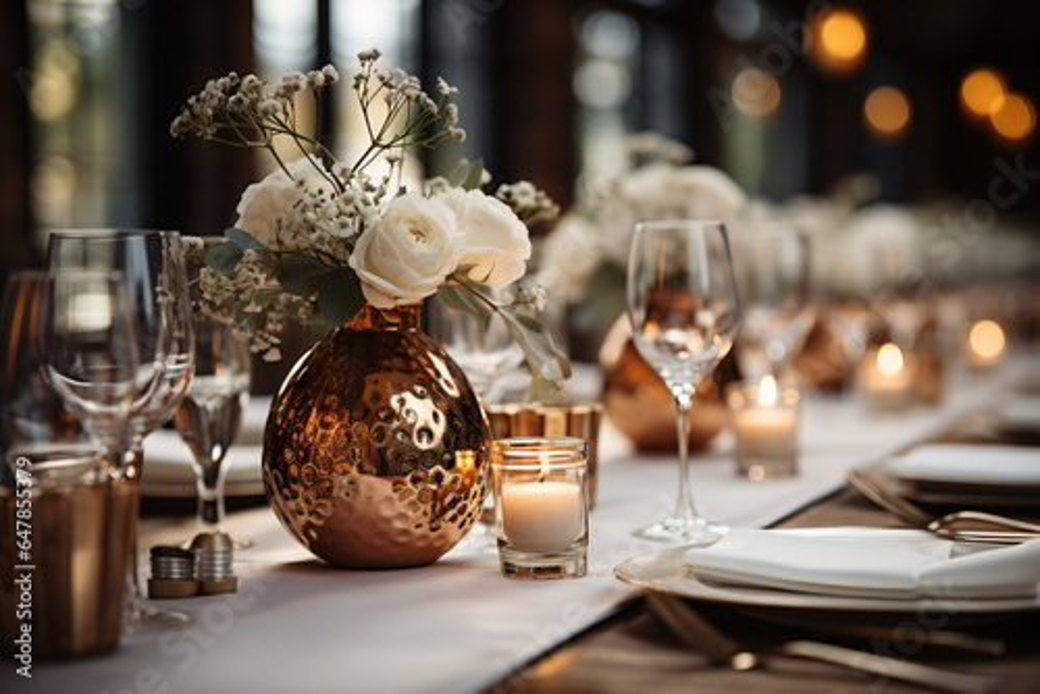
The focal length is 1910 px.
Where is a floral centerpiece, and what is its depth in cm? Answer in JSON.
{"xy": [371, 287], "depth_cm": 107.4}
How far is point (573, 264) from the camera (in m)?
1.724
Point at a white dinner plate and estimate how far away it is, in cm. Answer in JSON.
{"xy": [182, 474], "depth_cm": 129.0}
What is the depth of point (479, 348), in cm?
127.5
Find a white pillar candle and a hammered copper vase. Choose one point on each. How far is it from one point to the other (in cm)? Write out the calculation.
White pillar candle: pixel (541, 514), depth ≈ 106.4 cm
Hammered copper vase: pixel (377, 445), depth ≈ 108.0 cm
Gap across the image ≈ 10.0 cm
Depth gap = 108.0 - 106.4 = 1.6 cm
Total distance = √(gap across the image² + depth gap²) = √(10.0² + 1.6²) = 10.1 cm
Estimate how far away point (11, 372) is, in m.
0.964
